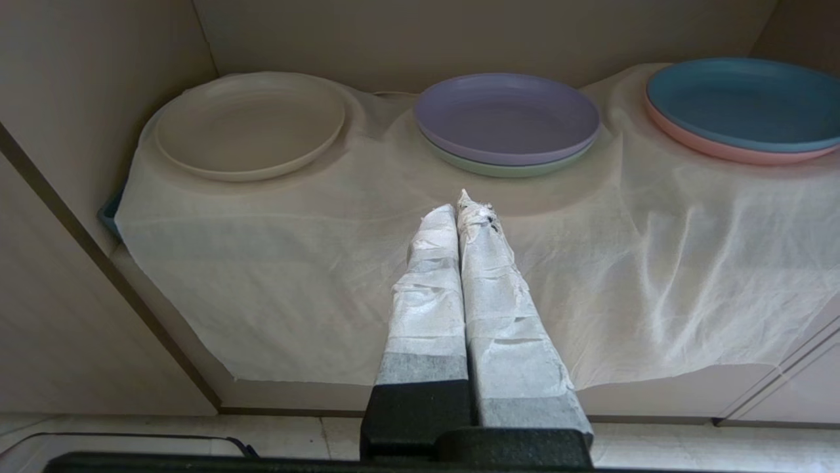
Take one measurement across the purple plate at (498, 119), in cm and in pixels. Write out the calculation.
Physical size ≈ 18.7 cm
Edge pixels: (415, 119), (599, 119)
Size in pixels = 599 - 415 = 184 px
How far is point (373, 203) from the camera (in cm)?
40.2
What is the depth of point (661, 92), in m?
0.489
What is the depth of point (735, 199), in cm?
39.9
